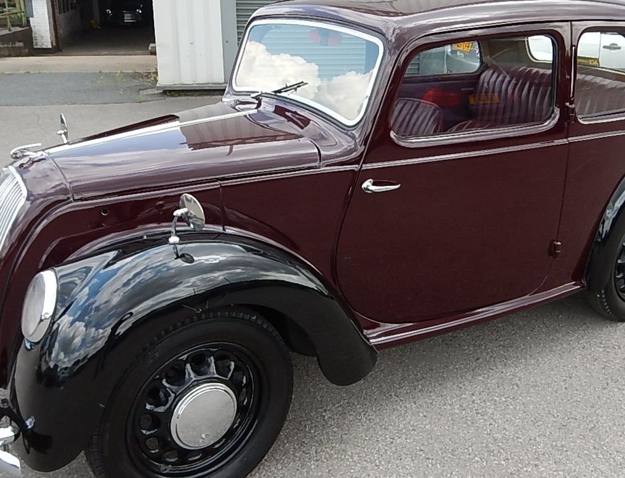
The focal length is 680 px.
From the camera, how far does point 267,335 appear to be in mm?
2537

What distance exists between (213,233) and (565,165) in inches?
68.9

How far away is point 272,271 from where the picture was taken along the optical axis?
247 centimetres

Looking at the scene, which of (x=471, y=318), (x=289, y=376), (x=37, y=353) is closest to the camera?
(x=37, y=353)

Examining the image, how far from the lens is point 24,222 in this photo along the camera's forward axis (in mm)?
2464

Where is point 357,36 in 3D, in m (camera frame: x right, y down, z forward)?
(0.19, -0.87, 2.91)

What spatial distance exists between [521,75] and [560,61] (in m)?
0.20

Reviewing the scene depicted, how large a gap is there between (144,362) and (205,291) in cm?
31

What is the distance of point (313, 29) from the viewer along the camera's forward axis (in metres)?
3.18

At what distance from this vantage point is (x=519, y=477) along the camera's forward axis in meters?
2.65

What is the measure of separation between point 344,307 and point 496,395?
2.99ft

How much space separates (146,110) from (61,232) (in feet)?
23.0

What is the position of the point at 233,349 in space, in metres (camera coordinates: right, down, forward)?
(-0.29, 0.40, 2.52)

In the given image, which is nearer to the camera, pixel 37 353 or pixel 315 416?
pixel 37 353

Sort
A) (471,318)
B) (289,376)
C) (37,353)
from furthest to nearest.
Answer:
(471,318)
(289,376)
(37,353)

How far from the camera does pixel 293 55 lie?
331 cm

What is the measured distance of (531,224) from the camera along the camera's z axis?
3.22 metres

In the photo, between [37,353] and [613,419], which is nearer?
[37,353]

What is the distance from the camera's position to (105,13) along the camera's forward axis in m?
26.0

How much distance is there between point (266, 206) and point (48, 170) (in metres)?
0.81

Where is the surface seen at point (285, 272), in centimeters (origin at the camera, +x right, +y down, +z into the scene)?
(-10, 12, 250)

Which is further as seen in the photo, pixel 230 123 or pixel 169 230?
pixel 230 123

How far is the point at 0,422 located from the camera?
2351 millimetres
